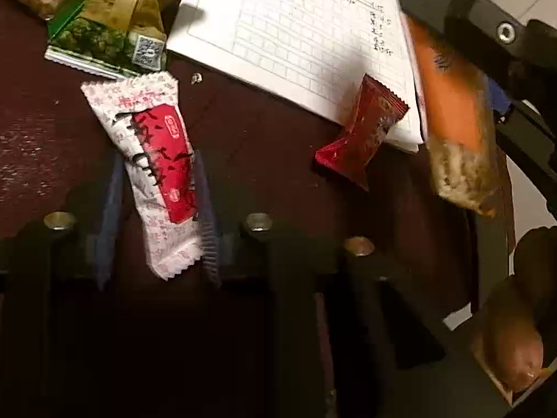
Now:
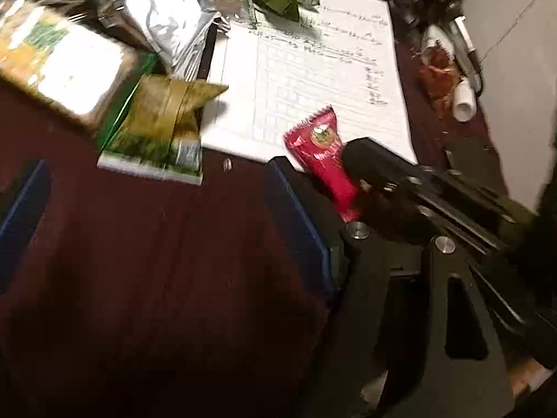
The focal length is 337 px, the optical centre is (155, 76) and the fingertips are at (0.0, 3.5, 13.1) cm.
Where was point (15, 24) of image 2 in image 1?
out of view
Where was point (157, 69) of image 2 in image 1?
out of view
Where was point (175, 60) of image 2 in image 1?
out of view
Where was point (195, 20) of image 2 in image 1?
out of view
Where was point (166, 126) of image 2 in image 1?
[123, 13]
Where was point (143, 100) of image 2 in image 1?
out of view
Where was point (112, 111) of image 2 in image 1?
[72, 1]
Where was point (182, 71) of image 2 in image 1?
out of view
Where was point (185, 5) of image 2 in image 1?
out of view
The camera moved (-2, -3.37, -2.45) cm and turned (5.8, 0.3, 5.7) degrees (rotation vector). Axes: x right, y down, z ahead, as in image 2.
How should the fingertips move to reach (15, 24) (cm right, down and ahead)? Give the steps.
In image 1: out of view, so can't triangulate
Estimated depth ≈ 17.9 cm
Right of the camera ≈ -8.0 cm
Down from the camera ≈ -3.0 cm
Offset = (right, down, depth) − fingertips = (-8.0, -3.0, 17.9) − (0.0, 3.5, 13.1) = (-8.0, -6.5, 4.8) cm
Between the fingers? no
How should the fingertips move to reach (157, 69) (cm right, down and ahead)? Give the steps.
In image 1: out of view, so can't triangulate
Estimated depth ≈ 18.1 cm
Right of the camera = (x − centre x) × depth / focal length = (157 − 155) × 18.1 / 337 = 0.1 cm
Down from the camera = (y − centre y) × depth / focal length = (69 − 76) × 18.1 / 337 = -0.4 cm
Offset = (right, down, depth) − fingertips = (0.1, -0.4, 18.1) − (0.0, 3.5, 13.1) = (0.1, -3.9, 5.0) cm
Between the fingers? no
